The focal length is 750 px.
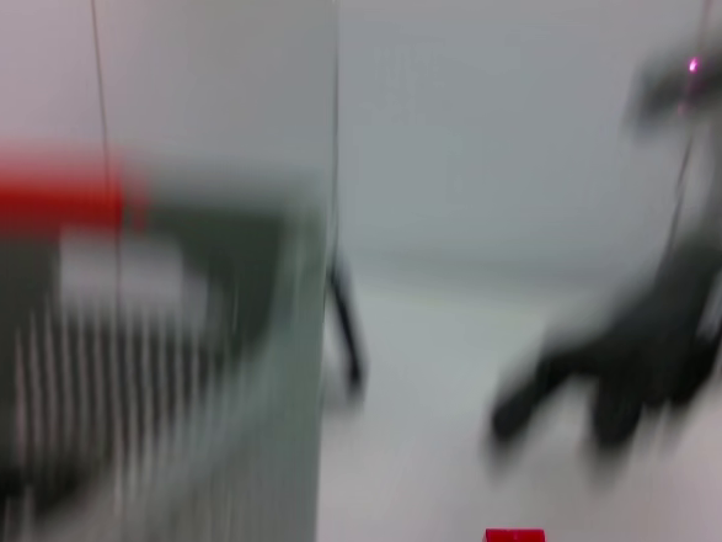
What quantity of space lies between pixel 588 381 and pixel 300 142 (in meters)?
0.55

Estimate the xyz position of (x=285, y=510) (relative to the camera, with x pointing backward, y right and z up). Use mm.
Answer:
(-293, -29, -93)

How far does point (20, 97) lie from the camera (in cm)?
46.7

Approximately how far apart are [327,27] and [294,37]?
3.25 inches

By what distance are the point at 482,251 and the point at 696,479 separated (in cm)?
44.2

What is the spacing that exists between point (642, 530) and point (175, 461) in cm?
31.3

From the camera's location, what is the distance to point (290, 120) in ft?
2.63

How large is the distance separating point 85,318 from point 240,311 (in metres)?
0.09

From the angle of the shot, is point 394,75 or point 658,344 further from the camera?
point 394,75

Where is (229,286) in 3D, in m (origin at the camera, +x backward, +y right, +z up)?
(-0.372, -0.066, -0.008)

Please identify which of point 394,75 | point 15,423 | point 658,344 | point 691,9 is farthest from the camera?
point 394,75

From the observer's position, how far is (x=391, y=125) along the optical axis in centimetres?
87.0

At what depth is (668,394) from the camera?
33.8 cm

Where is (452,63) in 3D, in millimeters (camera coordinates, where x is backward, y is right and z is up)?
(-831, 100, 229)

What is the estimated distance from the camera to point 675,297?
0.36 meters

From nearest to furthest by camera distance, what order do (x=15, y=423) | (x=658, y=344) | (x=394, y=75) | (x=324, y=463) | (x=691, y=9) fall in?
(x=658, y=344)
(x=15, y=423)
(x=324, y=463)
(x=691, y=9)
(x=394, y=75)

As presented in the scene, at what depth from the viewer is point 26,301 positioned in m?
0.40

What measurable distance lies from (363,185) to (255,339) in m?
0.56

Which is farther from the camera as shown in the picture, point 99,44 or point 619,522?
point 99,44

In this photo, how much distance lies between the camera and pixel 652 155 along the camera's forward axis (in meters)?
0.80

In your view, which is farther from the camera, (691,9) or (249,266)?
(691,9)

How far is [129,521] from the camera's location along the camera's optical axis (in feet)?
0.64

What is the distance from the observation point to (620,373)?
338mm
